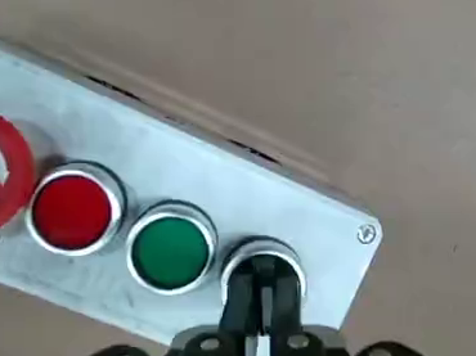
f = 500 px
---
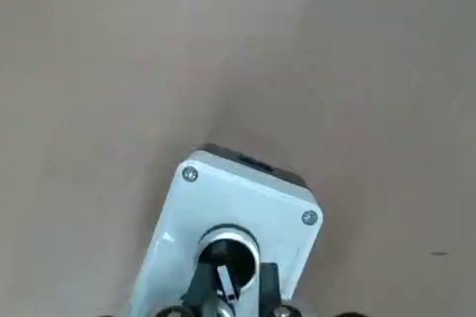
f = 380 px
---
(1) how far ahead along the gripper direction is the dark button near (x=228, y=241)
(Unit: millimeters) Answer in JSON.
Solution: {"result_mm": 9}
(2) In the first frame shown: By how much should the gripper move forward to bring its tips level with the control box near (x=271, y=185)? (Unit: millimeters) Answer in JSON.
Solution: {"result_mm": 20}
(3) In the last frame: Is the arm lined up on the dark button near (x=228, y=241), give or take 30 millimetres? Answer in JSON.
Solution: {"result": true}
